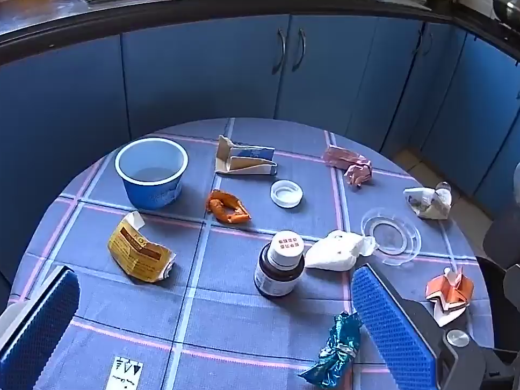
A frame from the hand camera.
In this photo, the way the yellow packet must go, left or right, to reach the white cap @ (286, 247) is right.
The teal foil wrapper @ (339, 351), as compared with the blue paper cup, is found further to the right in the image.
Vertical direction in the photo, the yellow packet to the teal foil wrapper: down.
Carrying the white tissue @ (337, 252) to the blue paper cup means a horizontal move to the left in the frame.
